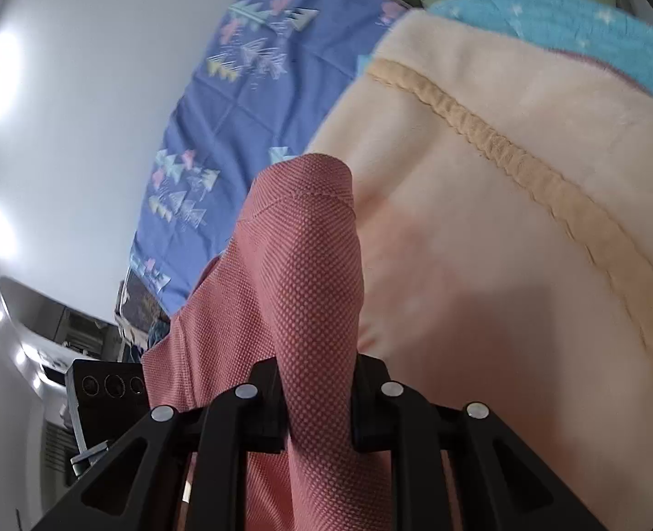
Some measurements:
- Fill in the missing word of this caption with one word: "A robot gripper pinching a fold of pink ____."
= Fabric
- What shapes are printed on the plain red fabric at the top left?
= That fabric is blue, with triangle-like shapes printed on it.
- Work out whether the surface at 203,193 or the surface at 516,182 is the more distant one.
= surface at 203,193
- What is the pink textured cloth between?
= The pink textured cloth is between the two black jaws of the gripper.
